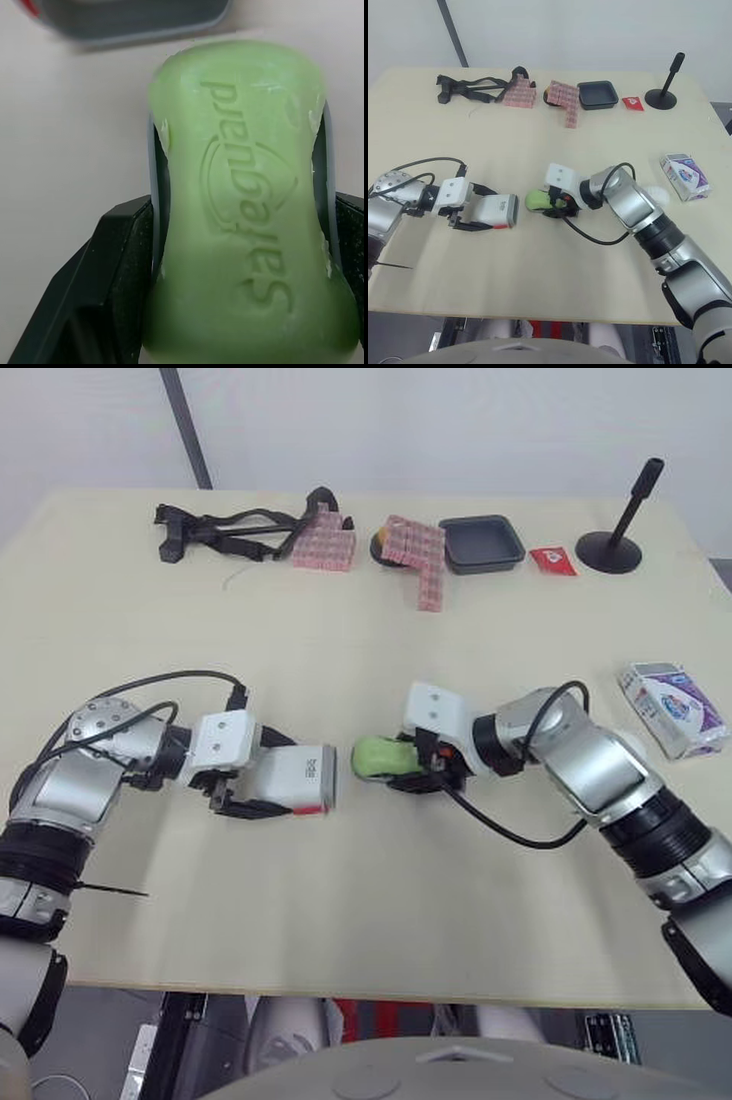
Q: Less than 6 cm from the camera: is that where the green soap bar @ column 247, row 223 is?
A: No
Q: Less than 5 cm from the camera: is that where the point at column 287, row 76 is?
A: No
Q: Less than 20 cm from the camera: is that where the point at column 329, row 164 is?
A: Yes
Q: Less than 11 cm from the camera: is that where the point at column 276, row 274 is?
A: Yes
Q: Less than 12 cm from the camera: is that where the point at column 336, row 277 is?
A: Yes
